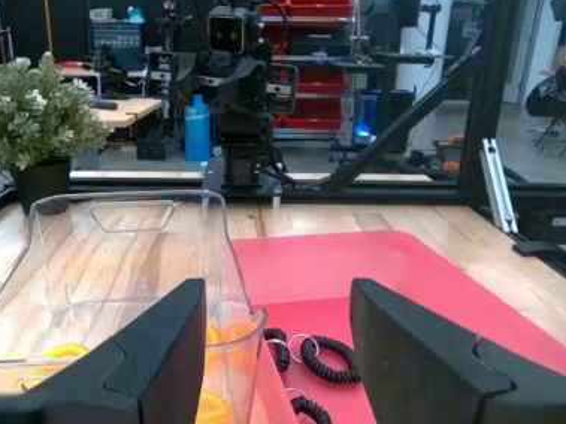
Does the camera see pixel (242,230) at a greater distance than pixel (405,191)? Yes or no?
no
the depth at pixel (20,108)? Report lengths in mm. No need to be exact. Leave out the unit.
603
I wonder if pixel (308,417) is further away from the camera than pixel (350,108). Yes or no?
no
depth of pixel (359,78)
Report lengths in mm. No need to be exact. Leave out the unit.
3694
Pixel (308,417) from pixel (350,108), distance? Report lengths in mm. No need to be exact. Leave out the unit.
3427
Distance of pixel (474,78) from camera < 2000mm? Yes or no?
yes
